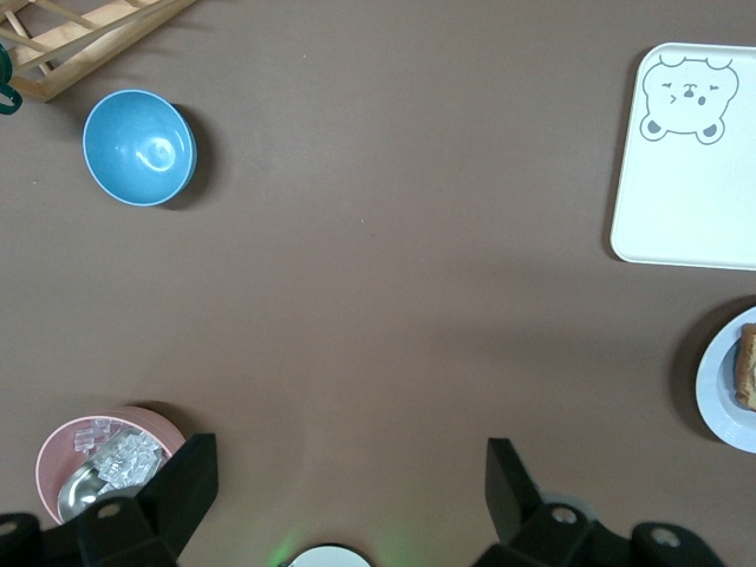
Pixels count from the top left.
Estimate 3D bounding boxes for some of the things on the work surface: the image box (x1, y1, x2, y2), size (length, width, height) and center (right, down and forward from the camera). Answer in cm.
1. blue bowl: [83, 90, 197, 207], [12.7, 12.5, 5.2], [-29.1, -16.7, 57.2] cm

